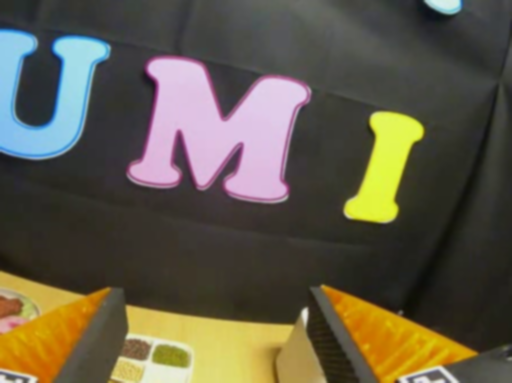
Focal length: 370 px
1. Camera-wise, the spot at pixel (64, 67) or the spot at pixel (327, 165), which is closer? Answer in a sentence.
Comparing the spot at pixel (64, 67) with the spot at pixel (327, 165), the nearer to the camera is the spot at pixel (64, 67).
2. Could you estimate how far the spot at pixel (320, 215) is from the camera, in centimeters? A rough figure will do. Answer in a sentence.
The spot at pixel (320, 215) has a depth from the camera of 89 centimetres.
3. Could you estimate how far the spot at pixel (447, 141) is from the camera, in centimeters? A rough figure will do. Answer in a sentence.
The depth of the spot at pixel (447, 141) is 92 centimetres.
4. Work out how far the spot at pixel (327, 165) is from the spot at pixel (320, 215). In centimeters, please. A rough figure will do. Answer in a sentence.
A string stretched from the spot at pixel (327, 165) to the spot at pixel (320, 215) would measure 14 centimetres.
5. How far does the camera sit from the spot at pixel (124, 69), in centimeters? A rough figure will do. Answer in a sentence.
The distance between the camera and the spot at pixel (124, 69) comes out to 73 centimetres.
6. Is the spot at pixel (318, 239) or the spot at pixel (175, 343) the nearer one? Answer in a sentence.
Comparing the spot at pixel (318, 239) and the spot at pixel (175, 343), the smaller distance from the camera belongs to the spot at pixel (175, 343).
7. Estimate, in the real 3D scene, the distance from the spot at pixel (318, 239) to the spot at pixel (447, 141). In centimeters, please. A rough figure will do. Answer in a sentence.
In the real scene, the spot at pixel (318, 239) and the spot at pixel (447, 141) are separated by 46 centimetres, point to point.
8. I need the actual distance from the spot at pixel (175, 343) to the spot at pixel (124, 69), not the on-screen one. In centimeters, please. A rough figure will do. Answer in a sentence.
The vector from the spot at pixel (175, 343) to the spot at pixel (124, 69) has a length of 66 centimetres.
